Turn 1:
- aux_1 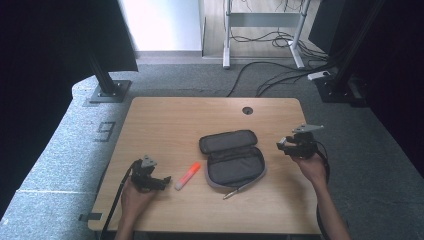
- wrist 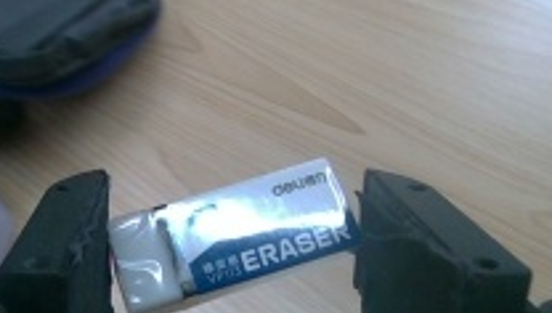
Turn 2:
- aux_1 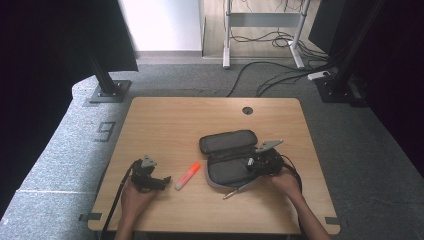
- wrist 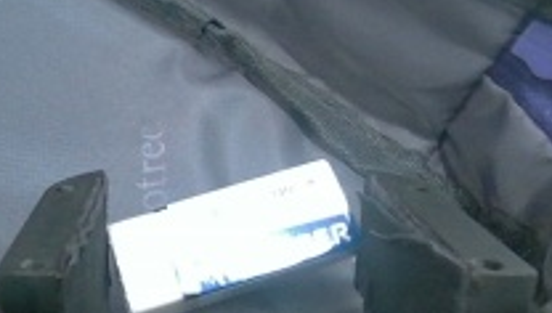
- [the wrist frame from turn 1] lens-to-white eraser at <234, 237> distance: 97 mm
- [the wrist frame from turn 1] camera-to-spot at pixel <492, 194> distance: 214 mm
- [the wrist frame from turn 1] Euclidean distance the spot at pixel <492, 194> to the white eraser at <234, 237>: 143 mm
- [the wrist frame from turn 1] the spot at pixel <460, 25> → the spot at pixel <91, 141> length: 162 mm
